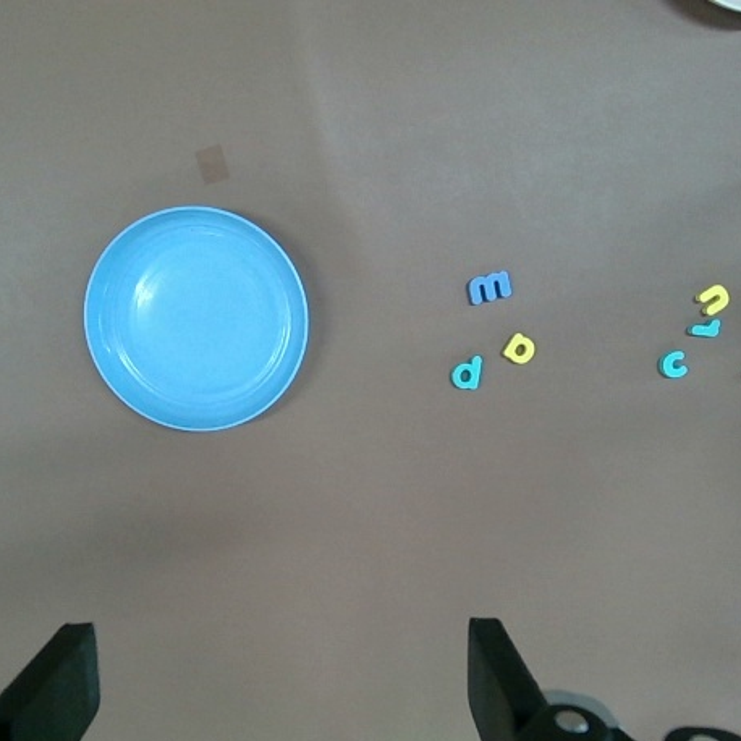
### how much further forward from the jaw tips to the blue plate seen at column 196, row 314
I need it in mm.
I'd say 413 millimetres.

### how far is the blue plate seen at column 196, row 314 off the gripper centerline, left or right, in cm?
Best guess: 10.7 centimetres left.

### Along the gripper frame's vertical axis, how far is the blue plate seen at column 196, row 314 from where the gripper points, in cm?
It's 9.9 centimetres up.

